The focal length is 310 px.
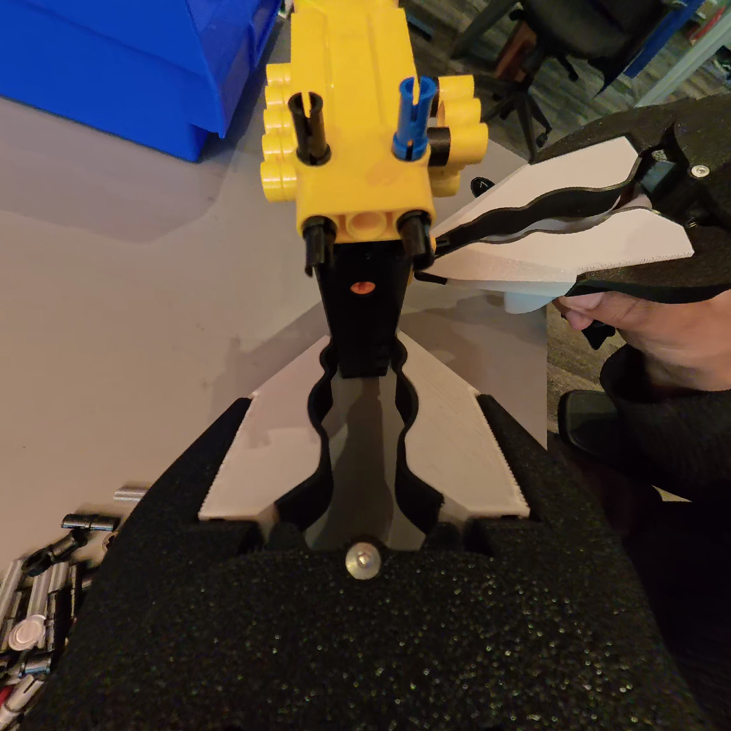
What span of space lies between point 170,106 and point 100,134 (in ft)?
0.174

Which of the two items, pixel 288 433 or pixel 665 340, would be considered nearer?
pixel 288 433

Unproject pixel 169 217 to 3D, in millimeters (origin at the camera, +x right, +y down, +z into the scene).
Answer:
(-104, -79, 162)

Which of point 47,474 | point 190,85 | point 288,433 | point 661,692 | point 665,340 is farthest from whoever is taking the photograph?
point 665,340

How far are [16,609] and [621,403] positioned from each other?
13.42 inches

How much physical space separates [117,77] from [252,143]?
7.3 cm

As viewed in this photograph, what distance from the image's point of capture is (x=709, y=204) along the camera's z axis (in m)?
0.118

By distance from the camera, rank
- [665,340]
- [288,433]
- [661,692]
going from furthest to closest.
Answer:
1. [665,340]
2. [288,433]
3. [661,692]

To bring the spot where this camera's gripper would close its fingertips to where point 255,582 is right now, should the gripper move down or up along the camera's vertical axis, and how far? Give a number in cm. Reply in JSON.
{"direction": "down", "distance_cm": 4.9}

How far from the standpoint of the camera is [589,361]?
1.362 m

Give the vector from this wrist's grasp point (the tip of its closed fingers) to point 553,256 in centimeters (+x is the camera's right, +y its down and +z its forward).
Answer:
(7.7, -3.0, -2.7)

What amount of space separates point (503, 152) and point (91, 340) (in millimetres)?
352

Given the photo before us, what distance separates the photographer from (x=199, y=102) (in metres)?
0.143

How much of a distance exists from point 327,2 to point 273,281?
114 mm

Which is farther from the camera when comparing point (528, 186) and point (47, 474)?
point (528, 186)

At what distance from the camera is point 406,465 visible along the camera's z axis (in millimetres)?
73

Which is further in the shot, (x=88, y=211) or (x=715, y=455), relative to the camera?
(x=715, y=455)

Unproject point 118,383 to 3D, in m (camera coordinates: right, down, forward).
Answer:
(-0.105, 0.008, 0.130)

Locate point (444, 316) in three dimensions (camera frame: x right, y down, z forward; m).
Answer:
(0.052, -0.032, 0.201)

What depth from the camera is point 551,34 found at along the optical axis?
47.79 inches

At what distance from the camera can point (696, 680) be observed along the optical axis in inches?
6.97

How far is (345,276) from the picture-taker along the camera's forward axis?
0.260 ft

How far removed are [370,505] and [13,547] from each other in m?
0.129

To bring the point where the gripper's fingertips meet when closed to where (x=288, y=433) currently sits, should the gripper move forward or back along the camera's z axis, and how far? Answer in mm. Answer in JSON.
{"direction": "back", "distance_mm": 71}

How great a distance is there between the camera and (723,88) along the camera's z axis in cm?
342.1

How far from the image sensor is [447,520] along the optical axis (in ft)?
0.215

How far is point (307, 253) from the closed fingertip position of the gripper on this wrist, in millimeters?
85
